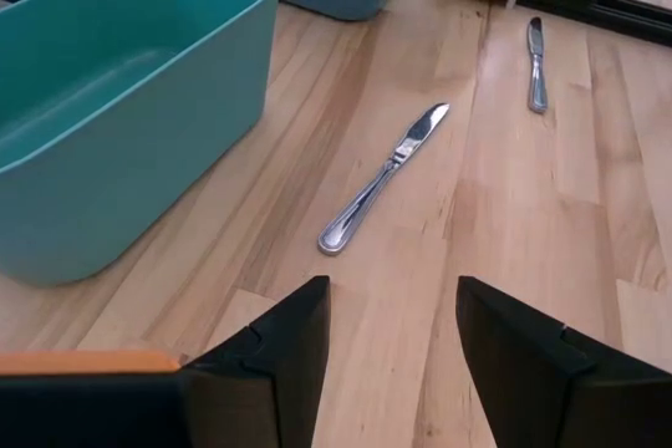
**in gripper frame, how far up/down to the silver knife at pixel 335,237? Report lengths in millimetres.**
The TCP, moving up or down in the gripper's own frame to center on the silver knife at pixel 335,237, needs to go 52 millimeters down.

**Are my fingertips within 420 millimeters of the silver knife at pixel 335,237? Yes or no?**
Yes

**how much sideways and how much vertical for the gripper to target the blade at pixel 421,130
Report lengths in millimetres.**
Move the gripper 47 millimeters to the right and 13 millimeters up.

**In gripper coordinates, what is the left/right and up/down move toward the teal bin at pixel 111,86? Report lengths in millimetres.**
In the gripper's frame, pointing the fingers straight at the teal bin at pixel 111,86 calls for a shift of 231 millimeters to the left and 53 millimeters up.

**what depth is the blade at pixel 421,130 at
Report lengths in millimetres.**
I'd estimate 378 millimeters.

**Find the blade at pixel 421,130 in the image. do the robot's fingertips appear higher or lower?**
In the image, the robot's fingertips appear lower than the blade at pixel 421,130.

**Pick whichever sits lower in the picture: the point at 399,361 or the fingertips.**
In the picture, the point at 399,361 appears lower than the fingertips.

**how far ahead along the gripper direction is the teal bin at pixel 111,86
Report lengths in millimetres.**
Roughly 279 millimeters ahead of the tips.

